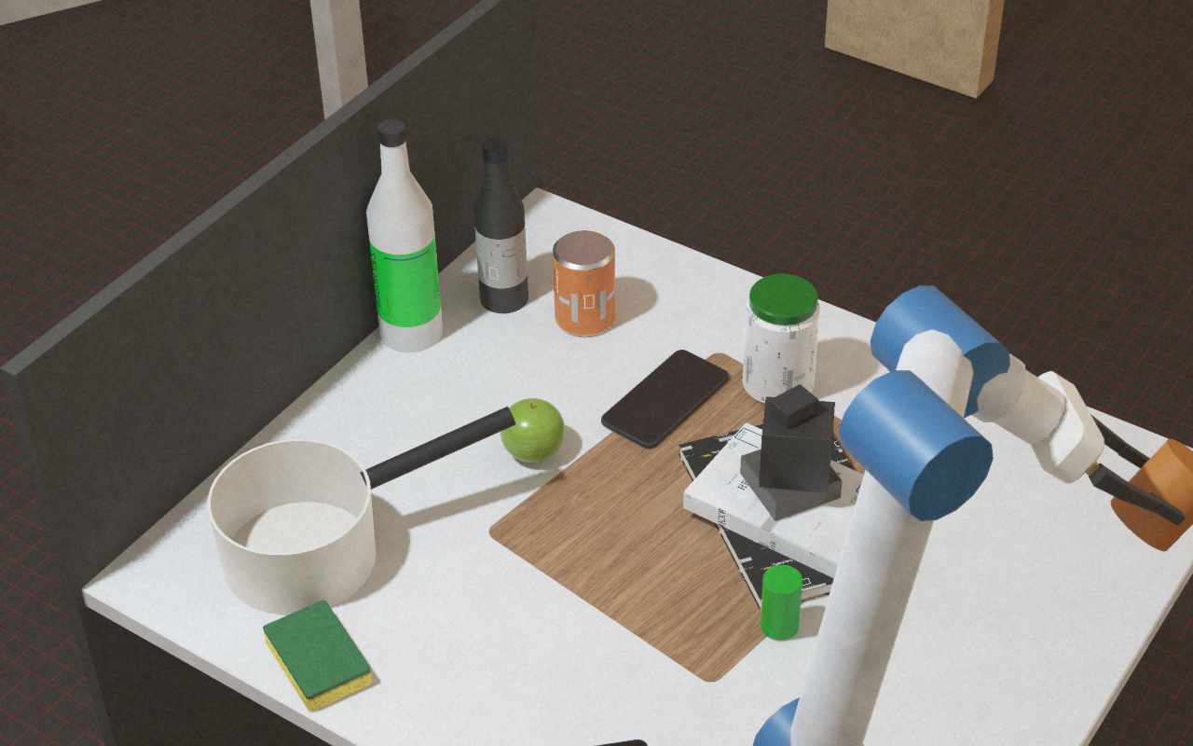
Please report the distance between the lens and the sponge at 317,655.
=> roughly 6.8 feet
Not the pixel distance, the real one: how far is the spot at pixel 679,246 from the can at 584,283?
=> roughly 0.7 feet
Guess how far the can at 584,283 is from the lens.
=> roughly 7.9 feet
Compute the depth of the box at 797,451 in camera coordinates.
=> roughly 7.0 feet
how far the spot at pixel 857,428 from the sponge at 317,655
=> roughly 2.4 feet
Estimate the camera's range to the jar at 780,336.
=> roughly 7.5 feet
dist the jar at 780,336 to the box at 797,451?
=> roughly 0.7 feet
